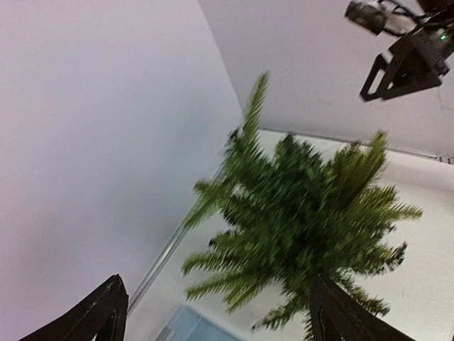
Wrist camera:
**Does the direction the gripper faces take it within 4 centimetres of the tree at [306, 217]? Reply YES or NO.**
NO

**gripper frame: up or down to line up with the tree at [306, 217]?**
down

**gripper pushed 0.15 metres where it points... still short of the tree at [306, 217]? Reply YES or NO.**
NO

